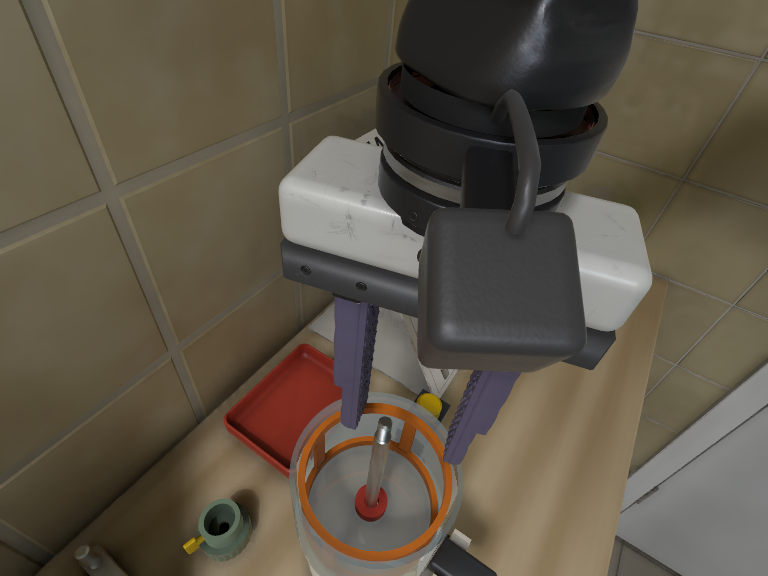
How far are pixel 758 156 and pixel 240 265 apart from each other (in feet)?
2.204

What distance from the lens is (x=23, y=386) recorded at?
0.273m

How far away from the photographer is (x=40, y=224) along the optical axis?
0.241 metres

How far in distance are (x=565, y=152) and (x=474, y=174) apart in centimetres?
3.1

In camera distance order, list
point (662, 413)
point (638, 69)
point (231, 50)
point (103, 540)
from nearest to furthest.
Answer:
1. point (231, 50)
2. point (103, 540)
3. point (638, 69)
4. point (662, 413)

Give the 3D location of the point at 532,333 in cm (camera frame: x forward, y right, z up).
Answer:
(6.1, 2.1, -0.7)

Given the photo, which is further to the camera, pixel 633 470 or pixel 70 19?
pixel 633 470

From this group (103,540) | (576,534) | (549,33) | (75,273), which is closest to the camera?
(549,33)

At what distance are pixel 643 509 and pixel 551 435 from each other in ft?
2.739

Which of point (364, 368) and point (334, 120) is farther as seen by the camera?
point (334, 120)

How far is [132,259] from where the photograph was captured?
30.2 cm

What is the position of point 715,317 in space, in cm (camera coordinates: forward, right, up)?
(70.9, 55.3, -4.9)

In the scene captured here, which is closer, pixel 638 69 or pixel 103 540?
pixel 103 540

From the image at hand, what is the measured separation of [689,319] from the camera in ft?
2.409

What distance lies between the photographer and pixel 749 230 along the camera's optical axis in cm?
61.5

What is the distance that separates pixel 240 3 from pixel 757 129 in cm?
63.8

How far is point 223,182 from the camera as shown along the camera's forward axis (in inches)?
13.36

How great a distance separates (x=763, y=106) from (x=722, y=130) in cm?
4.6

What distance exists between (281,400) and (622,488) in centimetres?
37.7

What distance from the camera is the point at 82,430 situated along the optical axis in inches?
12.94

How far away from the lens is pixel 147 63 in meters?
0.250

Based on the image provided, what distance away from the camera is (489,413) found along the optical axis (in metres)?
0.216

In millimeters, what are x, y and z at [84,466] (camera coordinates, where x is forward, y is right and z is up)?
(347, -245, -146)
